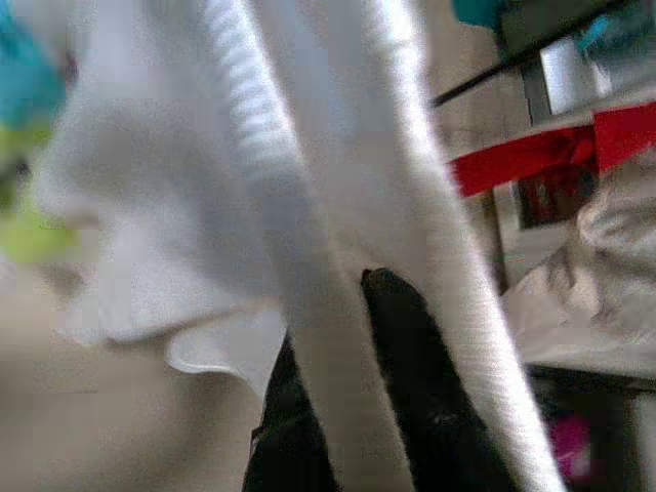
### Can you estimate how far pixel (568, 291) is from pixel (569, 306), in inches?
1.1 in.

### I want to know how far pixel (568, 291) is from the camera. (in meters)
0.736 m.

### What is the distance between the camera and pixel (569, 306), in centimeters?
73.0 cm.

